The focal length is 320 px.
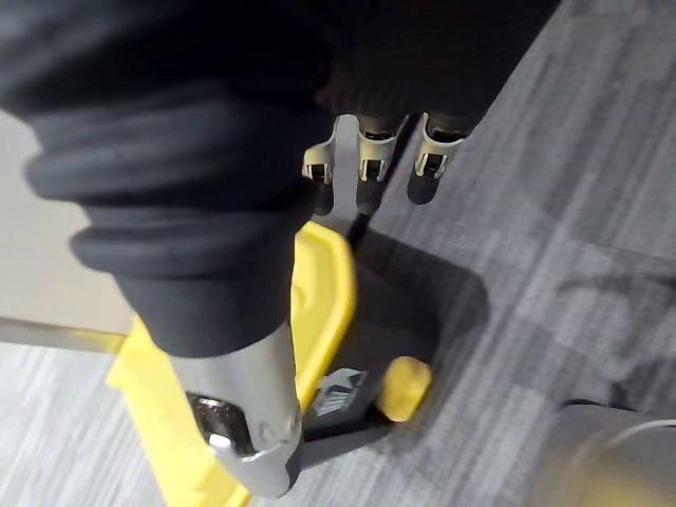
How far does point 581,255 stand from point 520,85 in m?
0.374

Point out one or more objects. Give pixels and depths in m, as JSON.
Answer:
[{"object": "pedal", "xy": [406, 380], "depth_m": 0.569}]

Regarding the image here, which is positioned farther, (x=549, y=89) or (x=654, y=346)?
(x=549, y=89)

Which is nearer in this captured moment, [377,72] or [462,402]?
[377,72]

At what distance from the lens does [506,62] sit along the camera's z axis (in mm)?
74

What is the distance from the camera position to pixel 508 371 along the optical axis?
1.719ft

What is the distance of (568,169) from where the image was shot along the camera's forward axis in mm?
554

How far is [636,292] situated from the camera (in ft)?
1.505

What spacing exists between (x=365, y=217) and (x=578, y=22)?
1.827 feet

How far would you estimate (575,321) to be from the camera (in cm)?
49.2

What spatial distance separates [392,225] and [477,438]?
44.3cm

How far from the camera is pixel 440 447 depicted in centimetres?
54.9

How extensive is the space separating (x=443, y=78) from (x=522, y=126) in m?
0.685

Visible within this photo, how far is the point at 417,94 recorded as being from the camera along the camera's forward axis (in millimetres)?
79

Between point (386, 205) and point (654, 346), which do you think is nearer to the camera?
point (654, 346)

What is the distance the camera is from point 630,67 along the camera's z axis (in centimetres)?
53.9

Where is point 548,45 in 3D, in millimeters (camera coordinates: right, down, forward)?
(434, -436, 634)

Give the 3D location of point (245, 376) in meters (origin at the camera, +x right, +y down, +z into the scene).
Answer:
(-0.016, 0.021, 0.060)
